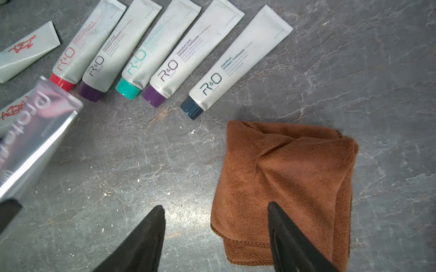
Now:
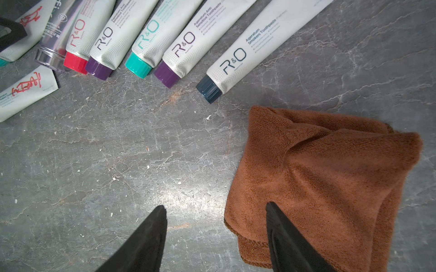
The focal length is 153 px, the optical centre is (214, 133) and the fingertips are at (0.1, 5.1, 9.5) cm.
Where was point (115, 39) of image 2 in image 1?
[106, 66]
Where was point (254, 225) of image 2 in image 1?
[236, 225]
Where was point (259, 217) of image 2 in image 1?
[239, 218]
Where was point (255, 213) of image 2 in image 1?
[235, 215]
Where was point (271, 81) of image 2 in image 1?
[244, 98]
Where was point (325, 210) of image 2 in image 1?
[293, 206]
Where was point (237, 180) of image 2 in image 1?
[220, 186]
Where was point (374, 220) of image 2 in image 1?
[333, 212]
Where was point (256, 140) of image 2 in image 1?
[232, 150]
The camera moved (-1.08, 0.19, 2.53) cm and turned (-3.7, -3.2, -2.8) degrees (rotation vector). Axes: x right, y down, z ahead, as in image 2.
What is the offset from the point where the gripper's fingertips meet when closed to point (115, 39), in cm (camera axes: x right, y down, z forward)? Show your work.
Same point in image 1: (106, 66)
Lens distortion: small, but non-square pixels can throw off triangulation
Depth by eye ~ 20.5 cm
Right of the camera ~ -13.3 cm
Down from the camera ~ -11.7 cm
From the fingertips = (right, down, depth) - fingertips = (-13.3, -11.7, 20.5) - (0.1, 5.1, 9.5) = (-13.4, -16.8, 11.0) cm
Between the fingers? no
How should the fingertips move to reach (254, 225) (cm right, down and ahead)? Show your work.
Same point in image 1: (236, 225)
Lens distortion: small
With the camera's turn undone = (236, 225) rotated by (3.7, 3.2, 2.8) degrees = (240, 214)
Shift in x = 240 - 254 = -14 px
Pixels from centre = 240 - 214 = 26 px
Depth = (focal length * move right - pixels from centre * move ahead) / shift = (153 * (-1.08) - 26 * 2.53) / (-14) = (-165.24 - 65.78) / (-14) = -231.02 / (-14) = 16.5 cm
Right of the camera ~ 4.3 cm
Down from the camera ~ 9.3 cm
From the fingertips = (right, down, depth) - fingertips = (4.3, 9.3, 16.5) - (0.1, 5.1, 9.5) = (4.2, 4.2, 7.0) cm
Between the fingers? no
